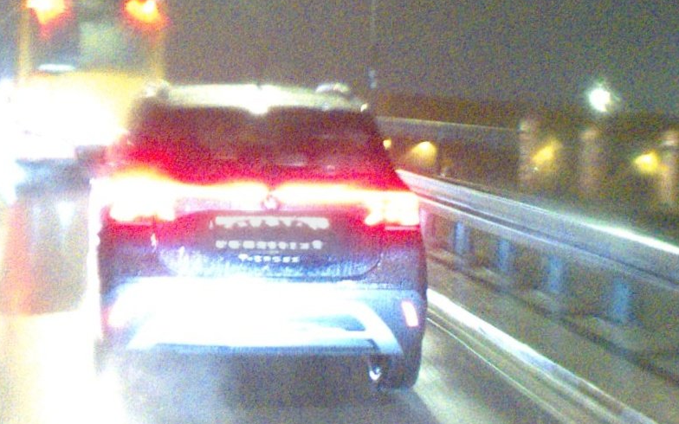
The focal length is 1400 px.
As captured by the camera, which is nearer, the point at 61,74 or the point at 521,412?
the point at 521,412

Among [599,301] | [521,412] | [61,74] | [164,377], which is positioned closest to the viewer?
[164,377]

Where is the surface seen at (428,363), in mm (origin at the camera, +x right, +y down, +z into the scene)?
(398, 655, 6511)

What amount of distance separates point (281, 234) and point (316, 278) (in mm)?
252

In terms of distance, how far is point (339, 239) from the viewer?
251 inches

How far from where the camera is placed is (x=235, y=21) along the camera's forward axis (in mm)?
6305

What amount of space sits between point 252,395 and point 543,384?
1.98 metres

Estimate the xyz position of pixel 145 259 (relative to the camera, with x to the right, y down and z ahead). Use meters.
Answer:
(-0.87, 0.20, 6.27)

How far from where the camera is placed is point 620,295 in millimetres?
9237

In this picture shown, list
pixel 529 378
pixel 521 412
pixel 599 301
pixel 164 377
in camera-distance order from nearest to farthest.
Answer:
pixel 164 377, pixel 521 412, pixel 529 378, pixel 599 301

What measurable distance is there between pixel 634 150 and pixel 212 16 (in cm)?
1072

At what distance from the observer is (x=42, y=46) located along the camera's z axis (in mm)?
22002

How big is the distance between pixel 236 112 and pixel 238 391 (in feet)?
3.90

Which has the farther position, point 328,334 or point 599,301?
point 599,301

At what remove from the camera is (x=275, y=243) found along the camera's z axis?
634cm

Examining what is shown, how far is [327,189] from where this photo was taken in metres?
6.41

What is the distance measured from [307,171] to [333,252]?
1.19 feet

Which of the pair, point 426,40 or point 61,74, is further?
point 61,74

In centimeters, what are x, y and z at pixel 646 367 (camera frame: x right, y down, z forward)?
(163, 78, 772)

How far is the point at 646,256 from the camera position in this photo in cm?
837

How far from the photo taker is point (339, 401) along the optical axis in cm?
660

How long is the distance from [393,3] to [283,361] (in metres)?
1.64

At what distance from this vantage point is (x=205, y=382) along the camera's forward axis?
5877 millimetres
